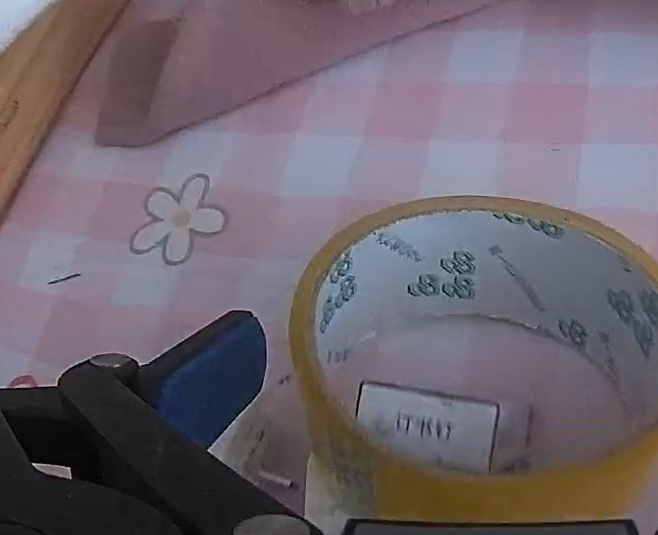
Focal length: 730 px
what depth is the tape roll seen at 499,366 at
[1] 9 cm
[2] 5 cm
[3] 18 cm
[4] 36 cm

[3]

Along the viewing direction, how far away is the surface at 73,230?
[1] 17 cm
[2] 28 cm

[2]

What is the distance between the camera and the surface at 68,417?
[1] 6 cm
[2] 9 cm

[2]

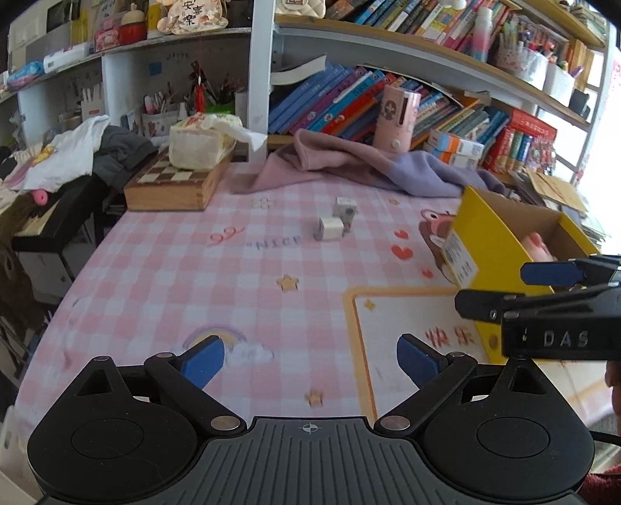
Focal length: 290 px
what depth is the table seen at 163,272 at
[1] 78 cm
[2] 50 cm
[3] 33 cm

[3]

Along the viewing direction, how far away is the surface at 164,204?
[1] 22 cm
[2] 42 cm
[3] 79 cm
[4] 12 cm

[2]

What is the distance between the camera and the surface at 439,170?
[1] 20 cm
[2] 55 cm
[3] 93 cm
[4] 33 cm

[2]

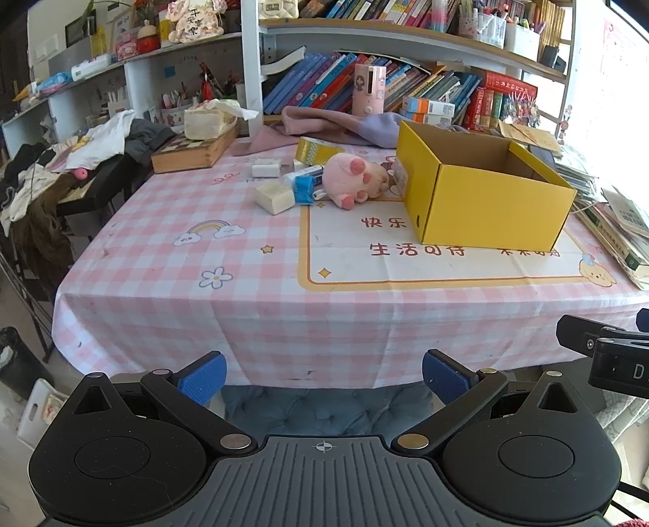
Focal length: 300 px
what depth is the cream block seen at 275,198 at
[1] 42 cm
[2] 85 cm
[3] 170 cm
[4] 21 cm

[1]

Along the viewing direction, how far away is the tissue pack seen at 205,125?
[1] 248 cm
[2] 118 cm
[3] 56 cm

[3]

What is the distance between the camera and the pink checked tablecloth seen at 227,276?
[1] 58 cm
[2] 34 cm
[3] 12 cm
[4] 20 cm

[2]

